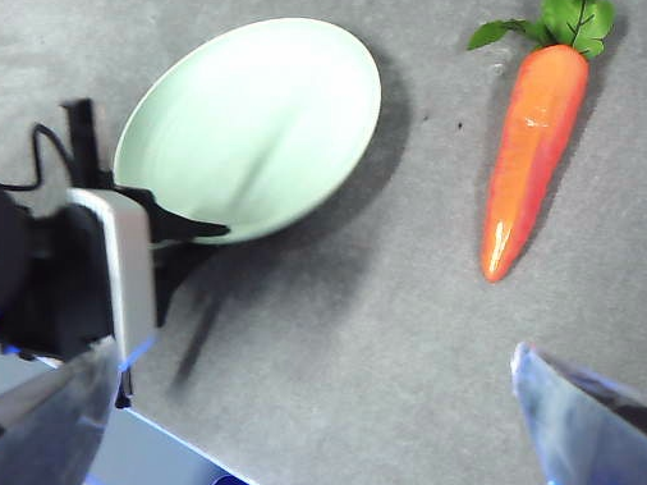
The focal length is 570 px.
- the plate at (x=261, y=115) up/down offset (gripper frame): 0.8 centimeters up
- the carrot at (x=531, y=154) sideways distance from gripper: 11.7 centimeters right
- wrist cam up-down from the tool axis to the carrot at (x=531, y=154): 0.5 centimeters up
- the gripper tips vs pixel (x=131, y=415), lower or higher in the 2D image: higher
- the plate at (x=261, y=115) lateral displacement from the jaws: 4.4 centimeters left
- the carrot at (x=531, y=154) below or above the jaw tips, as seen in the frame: above
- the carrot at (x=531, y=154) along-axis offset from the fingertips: 20.1 centimeters
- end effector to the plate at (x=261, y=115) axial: 32.4 centimeters
